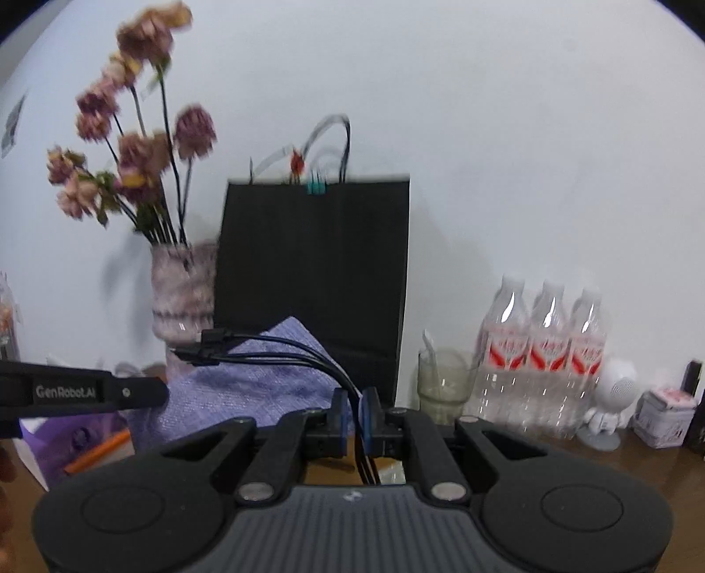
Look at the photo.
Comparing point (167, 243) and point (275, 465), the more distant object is point (167, 243).
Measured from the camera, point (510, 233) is 422 mm away.
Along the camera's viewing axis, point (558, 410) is 409 mm out.
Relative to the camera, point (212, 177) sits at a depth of 517 mm.
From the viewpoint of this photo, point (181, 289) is 430 mm away.
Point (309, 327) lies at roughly 400 mm from the camera.
